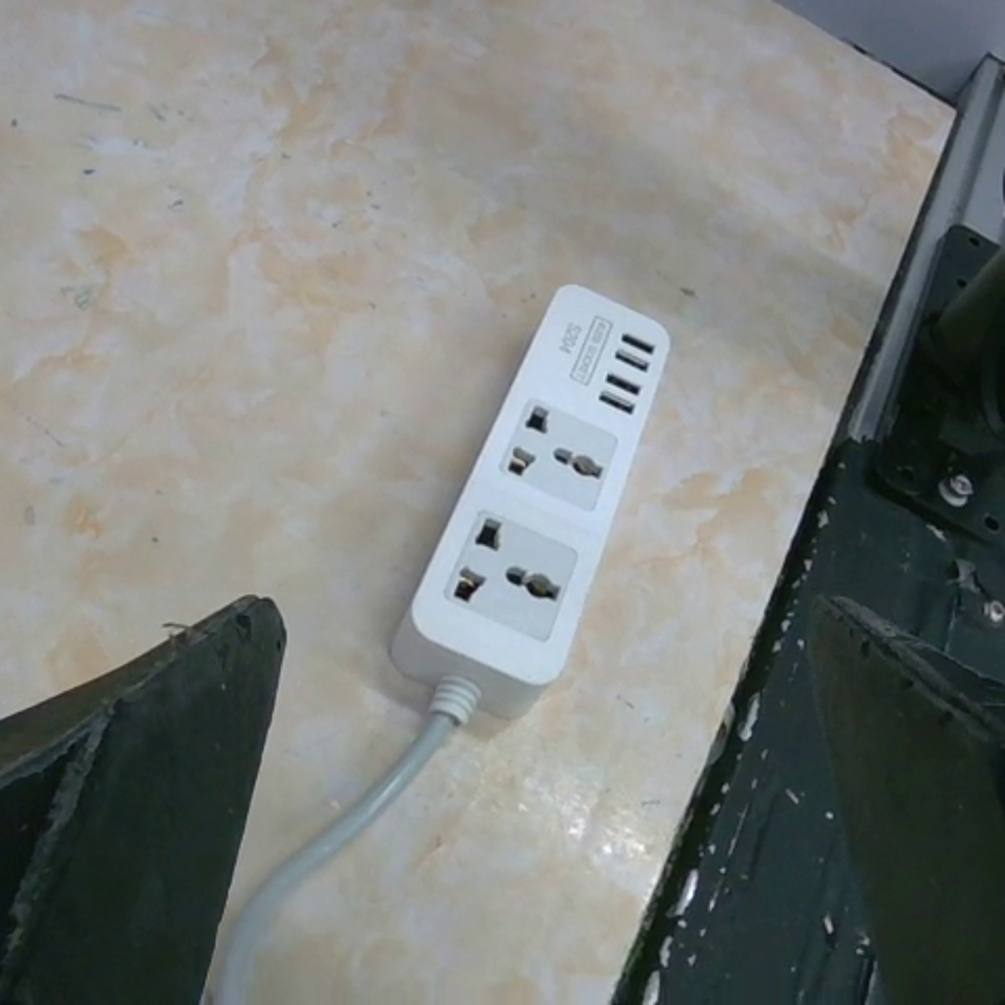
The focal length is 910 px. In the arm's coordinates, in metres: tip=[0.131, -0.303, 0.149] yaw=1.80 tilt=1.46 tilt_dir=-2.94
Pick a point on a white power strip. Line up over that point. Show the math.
White power strip: at (486, 629)
Going straight down, the gripper lands at: (418, 824)
Gap right in the picture ≈ 0.011 m
Gap up in the picture ≈ 0.048 m
Picture right, in the arm's axes = (cos(yaw), sin(yaw)) = (cos(1.80), sin(1.80)) = (-0.227, 0.974)
Picture up, in the arm's axes = (-sin(yaw), cos(yaw)) = (-0.974, -0.227)
Move = gap right × picture right + gap up × picture up = 0.011 × (-0.227, 0.974) + 0.048 × (-0.974, -0.227) = (-0.049, 0.000) m
Target = tip + move = (0.131, -0.303) + (-0.049, 0.000) = (0.082, -0.303) m
Length of the move = √((-0.049)² + 0.000²) = 0.049 m
Lined up to begin with (within 0.02 m)? 0.049 ≥ 0.02, so no
